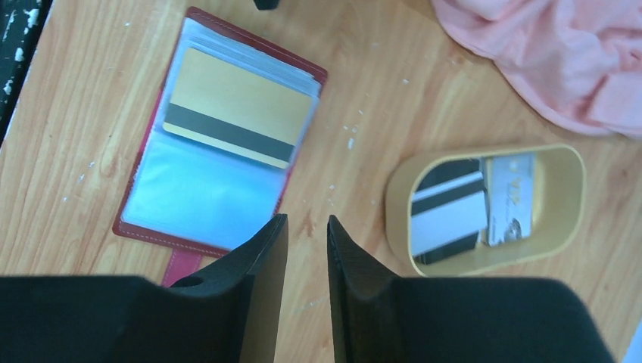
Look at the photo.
Seen from the camera, the oval tan dish at (560, 170) lies at a depth of 31.4 cm.
With the gripper as reference, the oval tan dish at (560, 170) sits to the right.
